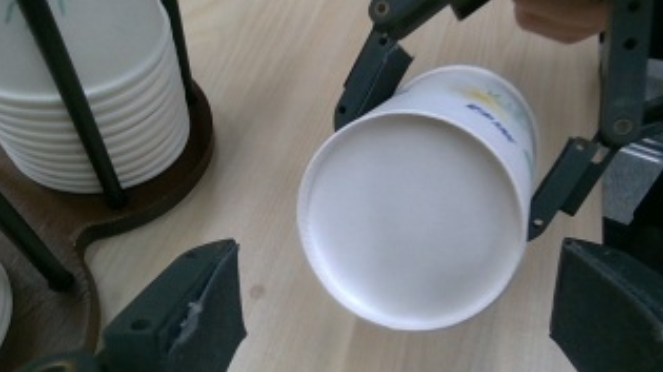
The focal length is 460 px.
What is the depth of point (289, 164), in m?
0.23
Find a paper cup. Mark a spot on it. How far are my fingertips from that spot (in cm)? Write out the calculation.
Where the fingertips would meet: at (392, 268), depth ≈ 11.4 cm
Paper cup: at (417, 186), depth ≈ 10.3 cm
Forward = object depth − fingertip depth = 10.3 − 11.4 = -1.1 cm
Right of the fingertips ≈ 0.5 cm
Down from the fingertips ≈ -1.9 cm
Distance = √(forward² + right² + down²) = √((-1.1)² + 0.5² + (-1.9)²) = 2.3 cm
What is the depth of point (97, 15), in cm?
13.3
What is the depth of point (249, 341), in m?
0.18
